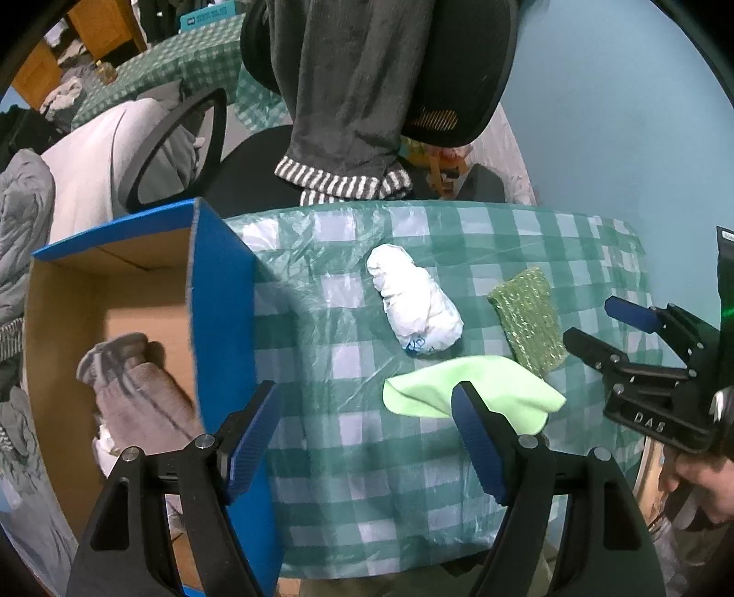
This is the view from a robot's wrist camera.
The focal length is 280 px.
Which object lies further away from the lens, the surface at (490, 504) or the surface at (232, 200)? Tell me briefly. The surface at (232, 200) is further away.
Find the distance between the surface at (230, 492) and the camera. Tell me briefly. 6.2 centimeters or so.
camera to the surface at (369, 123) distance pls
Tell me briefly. Its depth is about 41.4 centimeters.
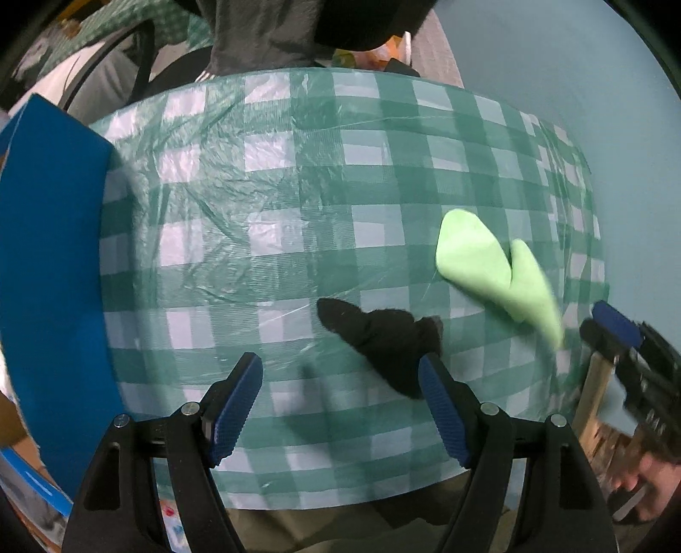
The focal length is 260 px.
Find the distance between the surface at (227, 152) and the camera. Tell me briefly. 15.5 centimeters or so.
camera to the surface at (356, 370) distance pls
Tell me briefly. Its depth is about 18.0 centimeters.
